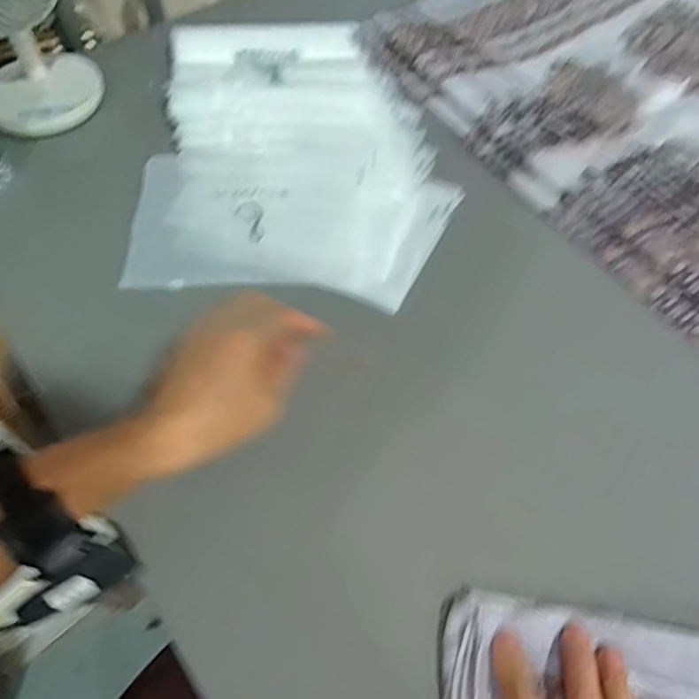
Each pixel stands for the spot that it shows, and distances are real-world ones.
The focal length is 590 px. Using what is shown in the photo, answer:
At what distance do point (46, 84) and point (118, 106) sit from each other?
0.09m

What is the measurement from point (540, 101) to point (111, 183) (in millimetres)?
478

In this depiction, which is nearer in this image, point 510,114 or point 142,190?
point 142,190

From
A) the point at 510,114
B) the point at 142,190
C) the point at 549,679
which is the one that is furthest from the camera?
the point at 510,114

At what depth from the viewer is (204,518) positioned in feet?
1.39

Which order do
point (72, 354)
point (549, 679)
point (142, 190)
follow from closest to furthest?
point (549, 679) < point (72, 354) < point (142, 190)

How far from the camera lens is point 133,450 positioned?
14.46 inches

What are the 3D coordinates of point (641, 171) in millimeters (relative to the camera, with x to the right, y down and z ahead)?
(298, -182, 601)

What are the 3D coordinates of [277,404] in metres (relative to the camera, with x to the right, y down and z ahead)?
(-0.050, 0.039, 0.410)

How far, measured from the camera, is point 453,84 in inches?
27.83

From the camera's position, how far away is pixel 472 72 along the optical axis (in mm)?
709

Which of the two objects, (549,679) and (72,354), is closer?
(549,679)

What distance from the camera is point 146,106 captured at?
2.228ft

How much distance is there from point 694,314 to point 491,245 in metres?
0.19

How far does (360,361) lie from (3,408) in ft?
0.98

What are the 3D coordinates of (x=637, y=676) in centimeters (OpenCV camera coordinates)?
(17.7, 20.1, 36.2)

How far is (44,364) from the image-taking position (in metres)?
0.52

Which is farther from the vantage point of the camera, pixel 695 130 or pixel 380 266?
pixel 695 130

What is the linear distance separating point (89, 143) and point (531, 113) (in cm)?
49.0

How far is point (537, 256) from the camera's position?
56.9cm

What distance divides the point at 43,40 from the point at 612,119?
705mm

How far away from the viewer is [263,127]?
64.7cm

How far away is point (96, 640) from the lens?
1018 millimetres
